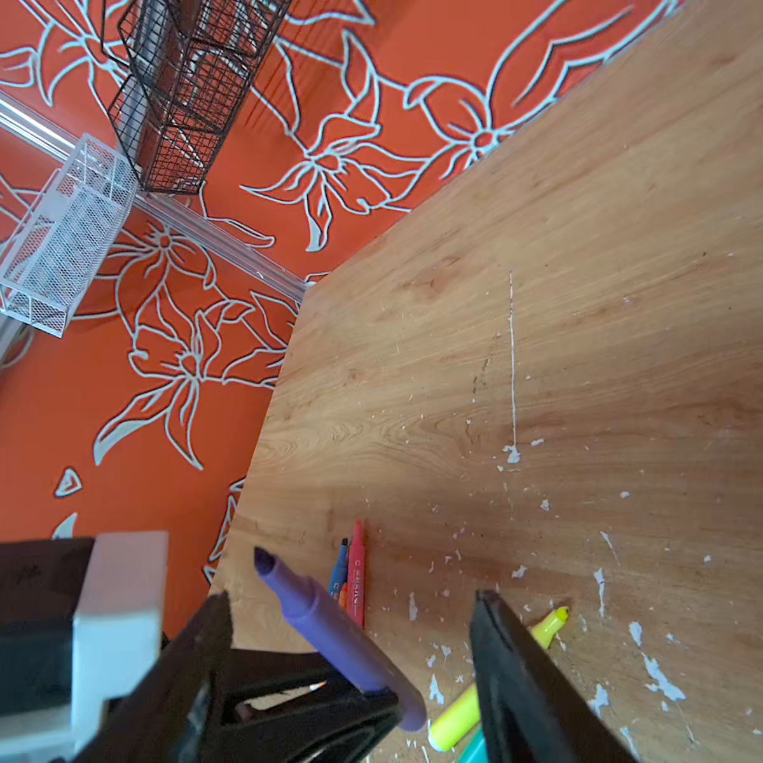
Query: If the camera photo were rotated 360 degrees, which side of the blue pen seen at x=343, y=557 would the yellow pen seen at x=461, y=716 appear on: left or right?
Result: right
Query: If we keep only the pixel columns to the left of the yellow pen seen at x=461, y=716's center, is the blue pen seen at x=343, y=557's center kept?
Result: yes
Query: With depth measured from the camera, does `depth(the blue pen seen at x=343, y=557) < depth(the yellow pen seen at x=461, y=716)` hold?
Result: no
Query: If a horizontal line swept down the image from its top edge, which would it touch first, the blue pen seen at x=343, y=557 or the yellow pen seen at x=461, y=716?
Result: the blue pen
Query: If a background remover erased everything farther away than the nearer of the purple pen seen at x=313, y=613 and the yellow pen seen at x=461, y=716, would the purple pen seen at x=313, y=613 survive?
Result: yes
